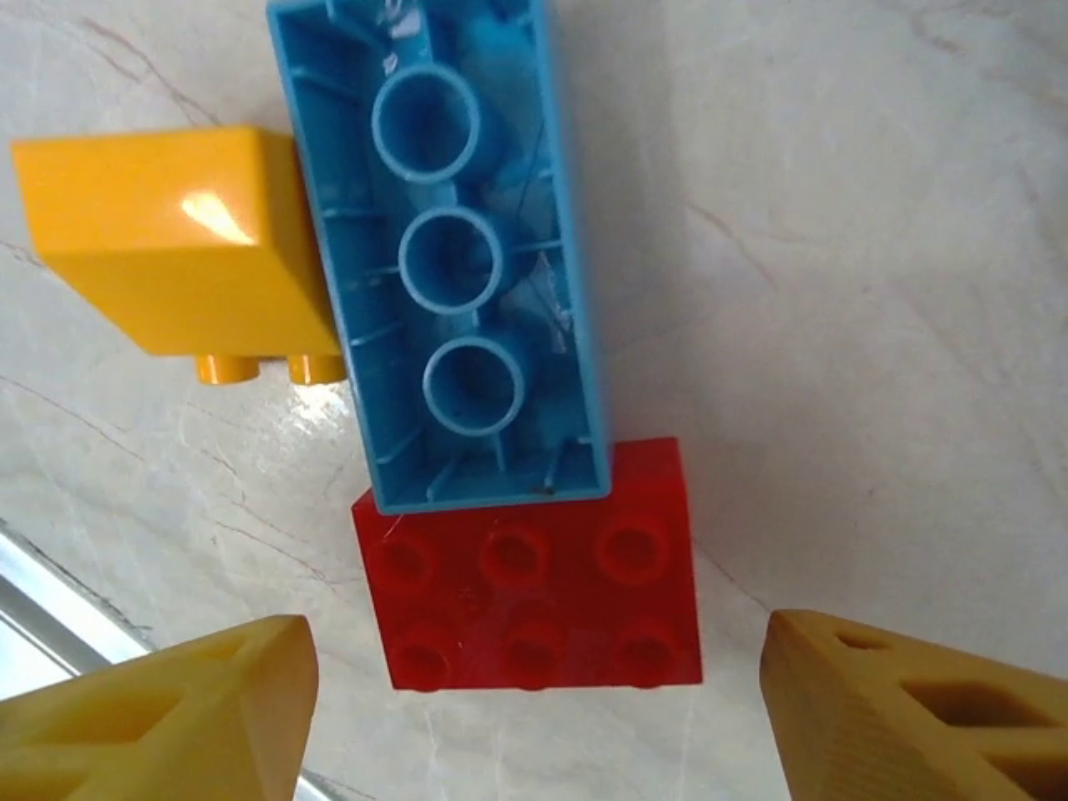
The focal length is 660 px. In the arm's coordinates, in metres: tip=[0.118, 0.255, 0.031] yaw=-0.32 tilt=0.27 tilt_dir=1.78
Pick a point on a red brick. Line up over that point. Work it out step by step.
Red brick: pixel (526, 584)
Where the gripper would land: (536, 650)
Offset right in the picture ≈ -0.001 m
Offset up in the picture ≈ 0.010 m
Picture right, in the arm's axes = (cos(yaw), sin(yaw)) = (cos(-0.32), sin(-0.32)) = (0.949, -0.315)
Picture up, in the arm's axes = (-sin(yaw), cos(yaw)) = (0.315, 0.949)
Move = offset right · picture right + offset up · picture up = -0.001 · (0.949, -0.315) + 0.010 · (0.315, 0.949) = (0.002, 0.010) m
Target = tip + move = (0.118, 0.255) + (0.002, 0.010) = (0.120, 0.265) m
Distance to move = √(0.002² + 0.010²) = 0.010 m
Lined up already (within 0.02 m)? 0.010 < 0.02, so yes
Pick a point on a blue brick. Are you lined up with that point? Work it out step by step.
Blue brick: pixel (459, 269)
Where the gripper would land: (536, 650)
Offset right in the picture ≈ -0.011 m
Offset up in the picture ≈ 0.052 m
Picture right, in the arm's axes = (cos(yaw), sin(yaw)) = (cos(-0.32), sin(-0.32)) = (0.949, -0.315)
Picture up, in the arm's axes = (-sin(yaw), cos(yaw)) = (0.315, 0.949)
Move = offset right · picture right + offset up · picture up = -0.011 · (0.949, -0.315) + 0.052 · (0.315, 0.949) = (0.006, 0.053) m
Target = tip + move = (0.118, 0.255) + (0.006, 0.053) = (0.124, 0.308) m
Distance to move = √(0.006² + 0.053²) = 0.053 m
Lined up (within 0.02 m)? 0.053 ≥ 0.02, so no
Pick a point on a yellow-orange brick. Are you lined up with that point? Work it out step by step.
Yellow-orange brick: pixel (169, 242)
Where the gripper would land: (536, 650)
Offset right in the picture ≈ -0.041 m
Offset up in the picture ≈ 0.056 m
Picture right, in the arm's axes = (cos(yaw), sin(yaw)) = (cos(-0.32), sin(-0.32)) = (0.949, -0.315)
Picture up, in the arm's axes = (-sin(yaw), cos(yaw)) = (0.315, 0.949)
Move = offset right · picture right + offset up · picture up = -0.041 · (0.949, -0.315) + 0.056 · (0.315, 0.949) = (-0.021, 0.066) m
Target = tip + move = (0.118, 0.255) + (-0.021, 0.066) = (0.097, 0.321) m
Distance to move = √((-0.021)² + 0.066²) = 0.069 m
Lined up (within 0.02 m)? 0.069 ≥ 0.02, so no
